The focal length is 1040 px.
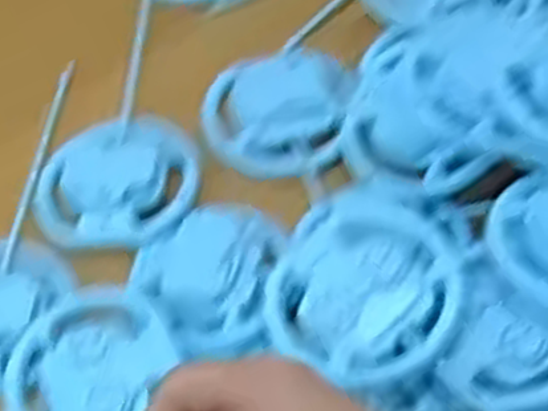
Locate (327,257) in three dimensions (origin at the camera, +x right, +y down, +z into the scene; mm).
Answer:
(29, 29, 578)

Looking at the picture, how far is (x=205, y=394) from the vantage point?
0.42 metres

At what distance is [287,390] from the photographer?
40.0 cm

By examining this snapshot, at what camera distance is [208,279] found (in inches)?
23.94

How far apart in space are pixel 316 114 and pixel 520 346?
0.21 meters

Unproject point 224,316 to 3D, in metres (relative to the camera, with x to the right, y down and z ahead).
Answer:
(-0.028, 0.063, 0.590)

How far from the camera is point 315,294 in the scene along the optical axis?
56.8 centimetres

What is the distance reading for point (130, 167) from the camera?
2.160ft

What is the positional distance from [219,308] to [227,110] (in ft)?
0.54

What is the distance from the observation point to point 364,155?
65.7 cm

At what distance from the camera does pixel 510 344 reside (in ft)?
1.81

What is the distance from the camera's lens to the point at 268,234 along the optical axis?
0.64 m

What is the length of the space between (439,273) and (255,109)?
186 mm

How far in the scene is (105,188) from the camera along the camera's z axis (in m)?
0.65

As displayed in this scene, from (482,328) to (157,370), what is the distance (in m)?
0.18

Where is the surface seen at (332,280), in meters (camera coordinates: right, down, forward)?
(0.031, 0.041, 0.569)
